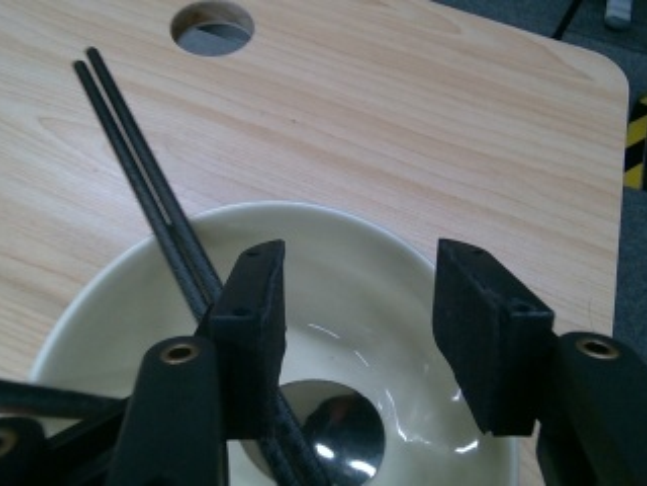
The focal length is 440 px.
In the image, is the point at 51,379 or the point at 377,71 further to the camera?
the point at 377,71

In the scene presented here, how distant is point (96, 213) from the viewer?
205 mm

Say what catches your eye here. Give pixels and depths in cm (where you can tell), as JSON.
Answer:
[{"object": "black chopsticks", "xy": [142, 191]}, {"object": "cream bowl", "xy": [98, 304], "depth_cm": 11.9}]

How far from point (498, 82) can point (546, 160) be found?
0.06 metres

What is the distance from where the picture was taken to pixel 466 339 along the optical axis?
0.08 meters

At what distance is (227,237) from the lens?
0.14 meters

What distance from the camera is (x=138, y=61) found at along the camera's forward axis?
248 mm

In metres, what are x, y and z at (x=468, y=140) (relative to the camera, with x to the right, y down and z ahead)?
(0.080, -0.056, 0.242)

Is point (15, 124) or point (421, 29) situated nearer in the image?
point (15, 124)

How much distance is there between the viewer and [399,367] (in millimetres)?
155

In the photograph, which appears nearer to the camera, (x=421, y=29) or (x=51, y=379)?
(x=51, y=379)

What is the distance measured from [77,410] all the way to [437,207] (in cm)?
17.4

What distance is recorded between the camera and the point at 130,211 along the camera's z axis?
0.678ft

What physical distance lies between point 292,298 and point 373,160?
99 millimetres

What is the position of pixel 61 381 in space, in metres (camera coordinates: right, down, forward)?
(-0.067, 0.035, 0.111)

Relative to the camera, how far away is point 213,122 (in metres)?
0.23

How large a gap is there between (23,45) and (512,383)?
11.75 inches

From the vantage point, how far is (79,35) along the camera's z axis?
253 mm
